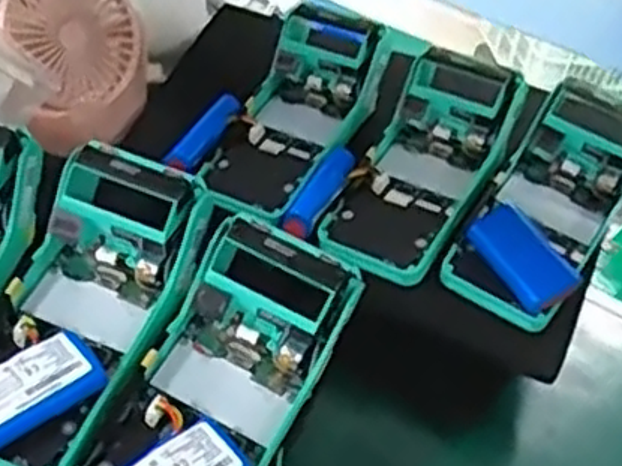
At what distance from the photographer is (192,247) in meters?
0.46

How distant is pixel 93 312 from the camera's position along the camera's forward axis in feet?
1.54

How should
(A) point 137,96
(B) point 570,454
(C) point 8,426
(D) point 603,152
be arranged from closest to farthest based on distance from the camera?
1. (C) point 8,426
2. (B) point 570,454
3. (D) point 603,152
4. (A) point 137,96

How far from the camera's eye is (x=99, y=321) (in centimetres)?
47.0

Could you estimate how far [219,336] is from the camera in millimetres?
457

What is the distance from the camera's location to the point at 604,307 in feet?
1.99

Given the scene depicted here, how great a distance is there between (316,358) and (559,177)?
280mm

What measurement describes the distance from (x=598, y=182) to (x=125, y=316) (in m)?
0.33

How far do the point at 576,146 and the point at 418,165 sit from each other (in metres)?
0.10

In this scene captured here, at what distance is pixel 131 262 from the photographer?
46.2 centimetres

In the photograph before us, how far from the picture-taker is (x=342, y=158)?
61.5cm

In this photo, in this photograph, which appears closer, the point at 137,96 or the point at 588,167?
the point at 588,167

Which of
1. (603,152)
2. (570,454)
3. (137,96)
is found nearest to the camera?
(570,454)

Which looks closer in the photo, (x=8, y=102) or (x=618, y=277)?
(x=8, y=102)

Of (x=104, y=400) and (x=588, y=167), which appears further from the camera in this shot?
(x=588, y=167)

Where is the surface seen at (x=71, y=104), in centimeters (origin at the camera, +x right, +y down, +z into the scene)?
(-19.0, -10.2, 70.1)

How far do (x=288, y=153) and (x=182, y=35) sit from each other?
18.9 centimetres

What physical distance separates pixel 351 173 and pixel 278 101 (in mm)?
113

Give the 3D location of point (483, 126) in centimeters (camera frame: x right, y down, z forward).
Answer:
(11.6, -7.2, 63.6)

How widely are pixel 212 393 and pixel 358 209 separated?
0.21 metres

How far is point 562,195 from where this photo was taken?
637mm

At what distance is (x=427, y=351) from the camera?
58.7 cm

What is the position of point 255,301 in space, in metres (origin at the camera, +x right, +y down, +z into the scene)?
(-0.028, 0.034, 0.440)
